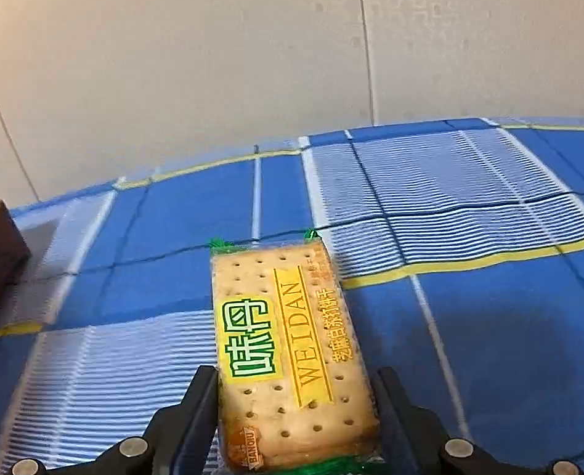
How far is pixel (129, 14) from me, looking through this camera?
11.2 in
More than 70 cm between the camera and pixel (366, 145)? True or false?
False
